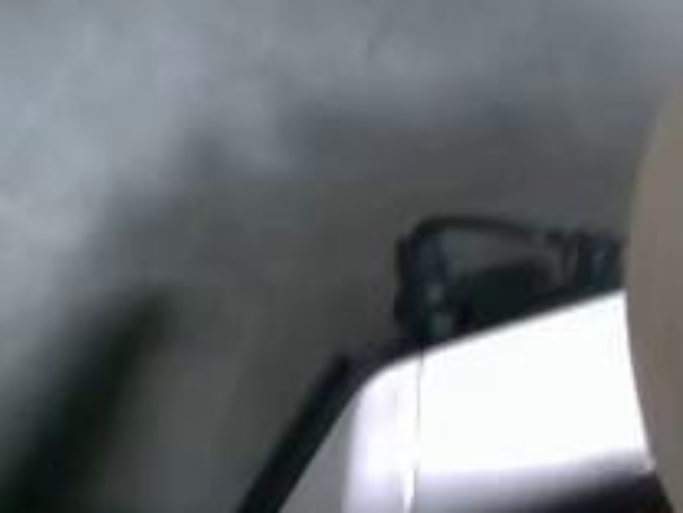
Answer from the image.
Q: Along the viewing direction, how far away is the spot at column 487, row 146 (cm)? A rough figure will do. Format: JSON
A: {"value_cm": 71}
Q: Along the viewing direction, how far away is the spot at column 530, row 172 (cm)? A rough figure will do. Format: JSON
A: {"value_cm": 72}
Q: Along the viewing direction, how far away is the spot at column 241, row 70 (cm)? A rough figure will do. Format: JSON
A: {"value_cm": 69}
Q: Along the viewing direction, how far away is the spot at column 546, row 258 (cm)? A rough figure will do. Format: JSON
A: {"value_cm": 49}
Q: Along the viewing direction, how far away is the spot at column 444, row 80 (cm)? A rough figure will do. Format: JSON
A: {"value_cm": 71}
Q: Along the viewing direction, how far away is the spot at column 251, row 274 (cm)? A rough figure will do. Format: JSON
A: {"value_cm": 70}
